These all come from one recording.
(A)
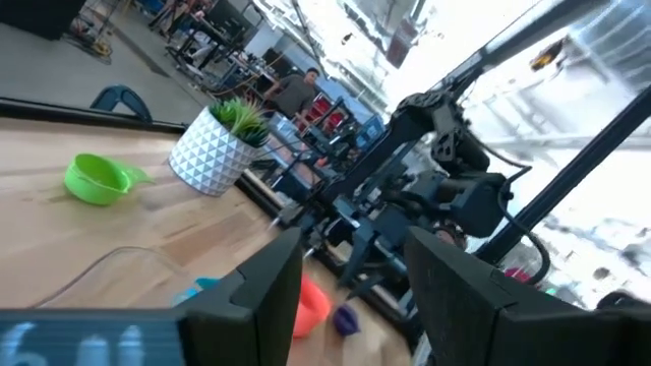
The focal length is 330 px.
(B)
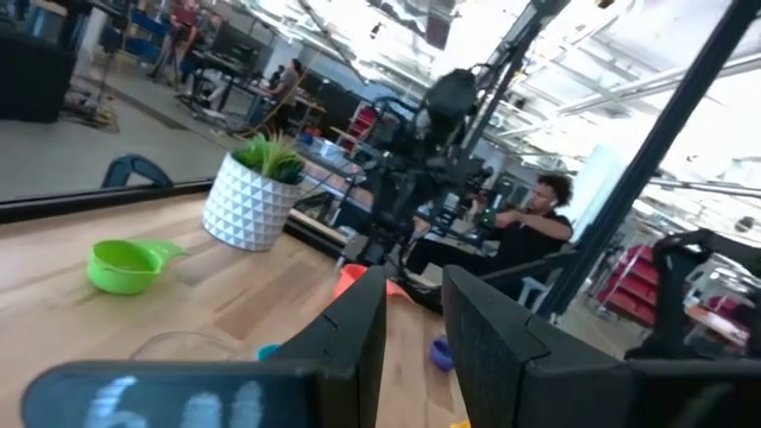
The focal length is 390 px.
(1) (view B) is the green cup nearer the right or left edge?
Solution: Left
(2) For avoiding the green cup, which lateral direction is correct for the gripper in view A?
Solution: Right
